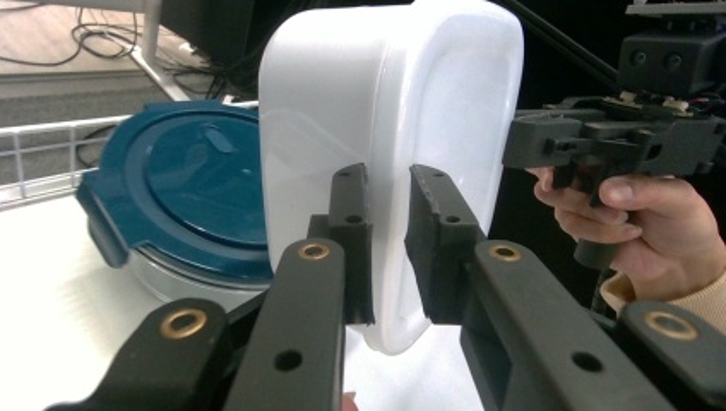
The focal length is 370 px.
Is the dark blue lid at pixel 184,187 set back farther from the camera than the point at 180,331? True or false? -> True
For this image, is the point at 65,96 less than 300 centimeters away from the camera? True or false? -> True
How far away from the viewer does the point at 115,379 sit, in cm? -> Somewhere near 4.8 centimeters.
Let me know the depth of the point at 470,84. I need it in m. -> 0.172 meters.
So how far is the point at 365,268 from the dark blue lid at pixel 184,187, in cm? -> Around 15.2 centimeters.
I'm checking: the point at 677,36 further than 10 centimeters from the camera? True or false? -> True
